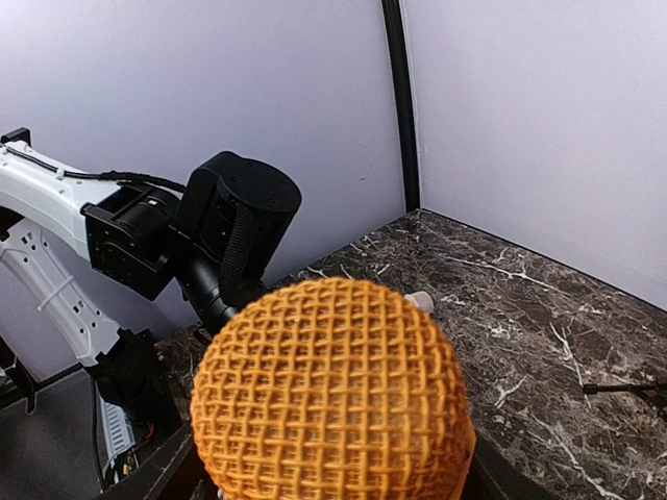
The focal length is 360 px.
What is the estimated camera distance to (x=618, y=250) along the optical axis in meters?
0.507

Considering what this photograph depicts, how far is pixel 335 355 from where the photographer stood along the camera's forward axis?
0.220 ft

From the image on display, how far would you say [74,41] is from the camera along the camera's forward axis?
0.405m

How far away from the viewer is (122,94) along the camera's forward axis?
0.485m

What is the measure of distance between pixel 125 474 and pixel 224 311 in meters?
0.360

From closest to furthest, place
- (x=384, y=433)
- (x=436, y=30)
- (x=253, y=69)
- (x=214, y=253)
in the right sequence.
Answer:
(x=384, y=433)
(x=214, y=253)
(x=253, y=69)
(x=436, y=30)

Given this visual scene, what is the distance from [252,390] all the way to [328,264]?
2.260 ft

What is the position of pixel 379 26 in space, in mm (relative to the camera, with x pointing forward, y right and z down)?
(716, 131, -524)

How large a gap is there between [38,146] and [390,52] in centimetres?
75.9

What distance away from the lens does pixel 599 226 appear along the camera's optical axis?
1.733 feet

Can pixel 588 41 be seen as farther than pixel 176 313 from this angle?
No

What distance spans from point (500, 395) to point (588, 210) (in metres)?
0.394

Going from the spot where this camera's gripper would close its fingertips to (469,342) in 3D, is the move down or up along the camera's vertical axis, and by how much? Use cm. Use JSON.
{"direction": "down", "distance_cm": 8.6}

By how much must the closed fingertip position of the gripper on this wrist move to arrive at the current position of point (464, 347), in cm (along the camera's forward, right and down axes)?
(40.1, 21.0, 9.2)

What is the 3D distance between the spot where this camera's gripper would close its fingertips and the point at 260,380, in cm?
4.1

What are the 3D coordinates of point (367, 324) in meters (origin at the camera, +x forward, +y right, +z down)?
(0.070, 0.009, 0.015)

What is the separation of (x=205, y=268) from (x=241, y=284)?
31 millimetres

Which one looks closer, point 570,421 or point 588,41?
point 570,421

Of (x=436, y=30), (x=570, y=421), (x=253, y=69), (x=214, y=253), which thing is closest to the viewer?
(x=214, y=253)

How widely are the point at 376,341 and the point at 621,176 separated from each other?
2.134 ft

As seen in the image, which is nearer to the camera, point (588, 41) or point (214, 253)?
point (214, 253)

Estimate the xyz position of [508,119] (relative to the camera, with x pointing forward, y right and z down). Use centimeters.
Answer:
(61.2, 36.5, -26.1)

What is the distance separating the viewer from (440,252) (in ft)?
2.346

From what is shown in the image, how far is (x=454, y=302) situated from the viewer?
58.2cm

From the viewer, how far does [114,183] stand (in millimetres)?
257

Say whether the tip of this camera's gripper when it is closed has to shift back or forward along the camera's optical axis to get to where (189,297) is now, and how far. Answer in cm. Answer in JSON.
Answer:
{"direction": "forward", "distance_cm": 16.2}

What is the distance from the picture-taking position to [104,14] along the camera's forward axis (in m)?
0.415
